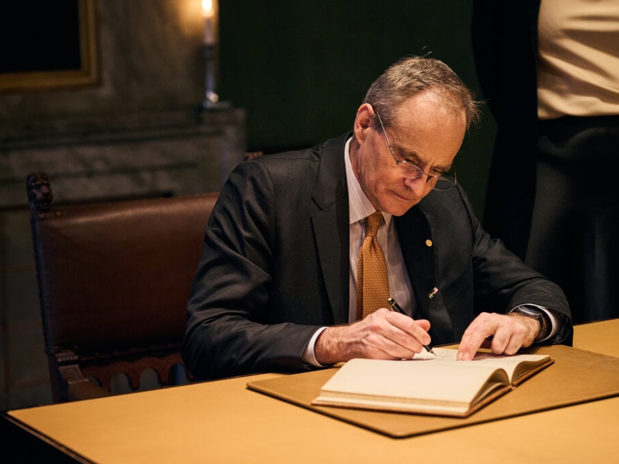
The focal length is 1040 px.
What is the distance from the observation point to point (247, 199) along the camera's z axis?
2.26 metres

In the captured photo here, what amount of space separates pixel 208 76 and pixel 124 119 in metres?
0.43

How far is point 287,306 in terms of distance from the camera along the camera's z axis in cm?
227

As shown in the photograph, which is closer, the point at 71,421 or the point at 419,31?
the point at 71,421

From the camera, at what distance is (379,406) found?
5.25 ft

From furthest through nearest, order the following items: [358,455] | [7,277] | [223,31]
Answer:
[223,31] > [7,277] > [358,455]

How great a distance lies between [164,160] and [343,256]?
2392 millimetres

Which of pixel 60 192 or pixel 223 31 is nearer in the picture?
pixel 60 192

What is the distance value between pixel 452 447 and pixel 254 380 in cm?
51

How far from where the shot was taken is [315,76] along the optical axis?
529cm

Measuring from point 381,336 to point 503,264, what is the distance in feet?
2.35

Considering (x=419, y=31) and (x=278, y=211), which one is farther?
(x=419, y=31)

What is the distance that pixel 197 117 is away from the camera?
4626 mm

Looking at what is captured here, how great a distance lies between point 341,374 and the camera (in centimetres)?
172

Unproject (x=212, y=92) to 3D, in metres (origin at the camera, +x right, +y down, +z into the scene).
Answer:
(-0.43, -0.62, 4.63)

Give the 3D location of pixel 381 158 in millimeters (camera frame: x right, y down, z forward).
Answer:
(156, -159, 2231)

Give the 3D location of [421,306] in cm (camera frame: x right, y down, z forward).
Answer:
(26, 17, 237)

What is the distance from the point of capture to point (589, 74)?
9.37 feet

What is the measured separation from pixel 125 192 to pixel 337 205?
2309 mm

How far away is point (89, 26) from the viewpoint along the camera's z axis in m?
4.36

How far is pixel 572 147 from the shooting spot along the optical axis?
291cm

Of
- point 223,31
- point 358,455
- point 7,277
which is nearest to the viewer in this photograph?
point 358,455

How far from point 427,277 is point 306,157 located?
15.5 inches
